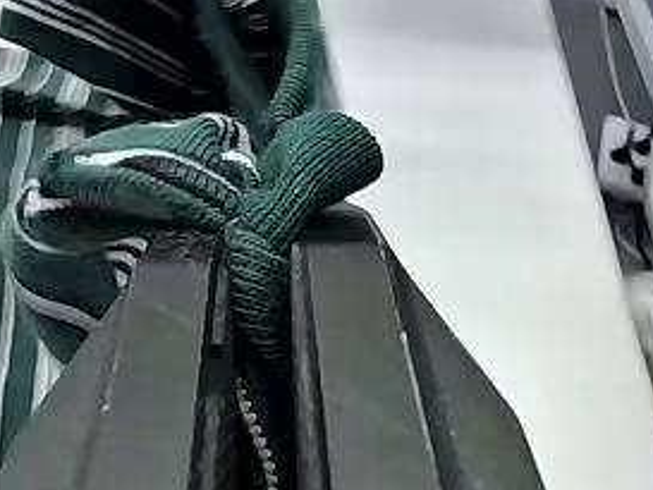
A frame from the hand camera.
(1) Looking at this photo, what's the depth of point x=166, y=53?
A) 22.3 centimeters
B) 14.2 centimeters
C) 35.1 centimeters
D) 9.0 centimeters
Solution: B
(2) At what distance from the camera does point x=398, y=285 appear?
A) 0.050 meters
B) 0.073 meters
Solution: B
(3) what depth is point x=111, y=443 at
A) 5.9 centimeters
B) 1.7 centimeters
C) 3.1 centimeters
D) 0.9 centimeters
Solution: A
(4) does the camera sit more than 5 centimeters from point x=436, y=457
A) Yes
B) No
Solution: A
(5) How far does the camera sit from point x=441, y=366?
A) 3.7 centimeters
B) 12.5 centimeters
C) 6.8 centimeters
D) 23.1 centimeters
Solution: C
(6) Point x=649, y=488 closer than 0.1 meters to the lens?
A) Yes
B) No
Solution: B
